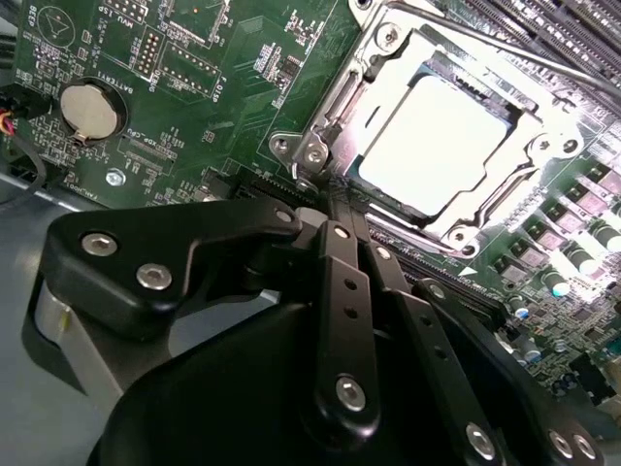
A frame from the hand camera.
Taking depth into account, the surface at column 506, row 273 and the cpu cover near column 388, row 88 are 10 cm apart.
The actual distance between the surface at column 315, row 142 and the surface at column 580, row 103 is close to 9 cm.
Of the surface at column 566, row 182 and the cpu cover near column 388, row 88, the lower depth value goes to the cpu cover near column 388, row 88.
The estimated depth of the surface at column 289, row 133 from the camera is 14 cm.
